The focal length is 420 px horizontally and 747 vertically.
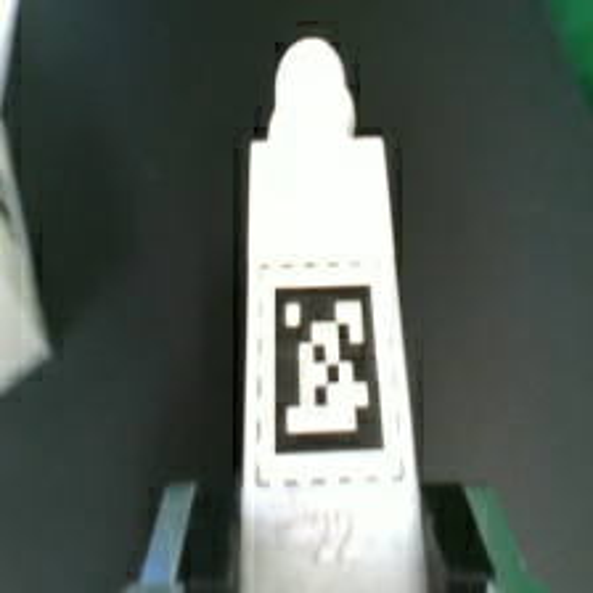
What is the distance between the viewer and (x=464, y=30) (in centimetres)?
19.9

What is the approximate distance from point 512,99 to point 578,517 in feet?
0.34

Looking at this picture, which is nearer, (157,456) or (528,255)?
(157,456)

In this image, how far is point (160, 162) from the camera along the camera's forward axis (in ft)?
0.53

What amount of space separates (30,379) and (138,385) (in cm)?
3.4

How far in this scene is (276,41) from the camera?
0.19m

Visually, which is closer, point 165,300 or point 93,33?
point 165,300

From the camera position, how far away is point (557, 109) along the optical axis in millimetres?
187

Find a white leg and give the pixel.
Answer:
(324, 239)

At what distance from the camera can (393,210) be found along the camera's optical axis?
6.43 inches

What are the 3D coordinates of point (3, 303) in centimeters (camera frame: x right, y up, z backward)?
(-8.3, -0.2, -11.8)

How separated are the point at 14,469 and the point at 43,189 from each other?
2.37 inches

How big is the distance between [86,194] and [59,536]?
70 mm

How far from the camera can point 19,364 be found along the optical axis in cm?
13.0

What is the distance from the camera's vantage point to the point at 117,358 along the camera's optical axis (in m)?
0.14

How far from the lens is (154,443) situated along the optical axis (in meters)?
0.13

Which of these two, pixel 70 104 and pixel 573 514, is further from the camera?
pixel 70 104

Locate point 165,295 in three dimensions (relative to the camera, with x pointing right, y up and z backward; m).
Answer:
(-0.047, -0.001, -0.146)
